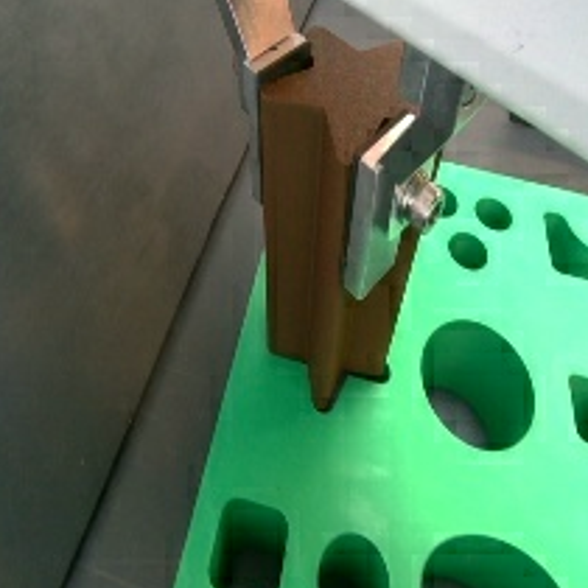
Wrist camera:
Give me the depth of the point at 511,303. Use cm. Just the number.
23
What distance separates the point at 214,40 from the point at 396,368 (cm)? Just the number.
24
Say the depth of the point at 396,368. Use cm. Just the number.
20
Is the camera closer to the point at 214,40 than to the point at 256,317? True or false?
false
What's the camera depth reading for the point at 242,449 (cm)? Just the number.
18
